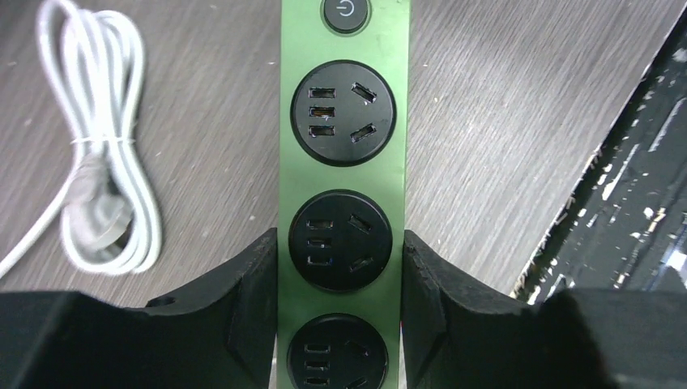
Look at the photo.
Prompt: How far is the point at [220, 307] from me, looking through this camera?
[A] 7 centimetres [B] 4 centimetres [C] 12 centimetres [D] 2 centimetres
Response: [A] 7 centimetres

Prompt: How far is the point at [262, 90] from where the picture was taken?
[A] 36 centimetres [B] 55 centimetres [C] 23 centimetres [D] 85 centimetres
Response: [C] 23 centimetres

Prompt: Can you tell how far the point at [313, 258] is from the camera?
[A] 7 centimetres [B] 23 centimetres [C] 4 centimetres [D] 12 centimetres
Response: [D] 12 centimetres

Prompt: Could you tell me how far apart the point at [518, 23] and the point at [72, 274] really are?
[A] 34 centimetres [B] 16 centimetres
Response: [A] 34 centimetres

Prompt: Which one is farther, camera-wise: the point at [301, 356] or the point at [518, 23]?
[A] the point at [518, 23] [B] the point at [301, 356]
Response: [A] the point at [518, 23]

